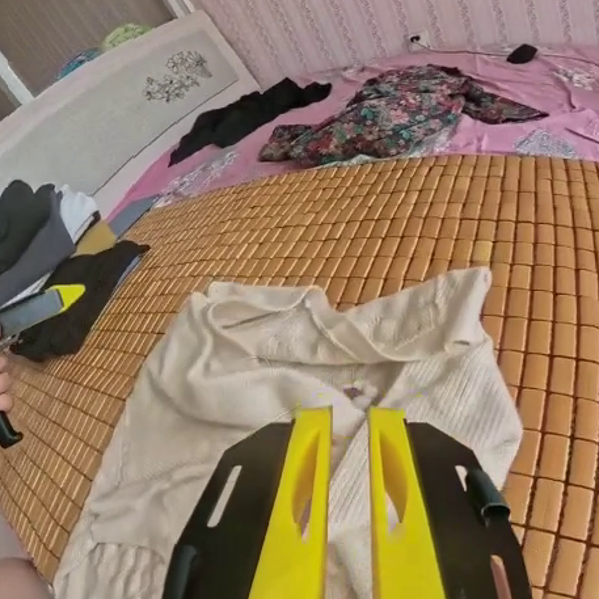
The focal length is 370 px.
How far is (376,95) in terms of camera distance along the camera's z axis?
702 mm

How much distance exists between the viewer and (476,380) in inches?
10.63

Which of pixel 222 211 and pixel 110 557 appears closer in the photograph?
pixel 110 557

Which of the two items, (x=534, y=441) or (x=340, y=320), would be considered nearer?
(x=534, y=441)

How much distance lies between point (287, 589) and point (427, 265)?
40.4 cm

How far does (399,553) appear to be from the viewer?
57mm

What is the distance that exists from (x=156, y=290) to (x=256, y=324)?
30.3cm

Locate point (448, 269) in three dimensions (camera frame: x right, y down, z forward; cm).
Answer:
(16.6, -4.0, 40.0)

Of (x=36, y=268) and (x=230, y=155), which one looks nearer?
(x=36, y=268)

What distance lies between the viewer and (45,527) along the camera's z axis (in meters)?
0.385

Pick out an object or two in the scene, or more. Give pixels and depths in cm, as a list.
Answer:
- beige sweater (265,397): 35.6 cm

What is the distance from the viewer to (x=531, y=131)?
1.855 feet

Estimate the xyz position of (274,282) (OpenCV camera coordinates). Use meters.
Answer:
(-0.034, -0.024, 0.512)

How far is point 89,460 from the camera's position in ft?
1.410

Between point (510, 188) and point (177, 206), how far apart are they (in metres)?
0.789

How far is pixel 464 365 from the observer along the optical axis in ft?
0.932

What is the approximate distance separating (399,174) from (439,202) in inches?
5.05

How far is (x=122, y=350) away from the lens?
582 millimetres
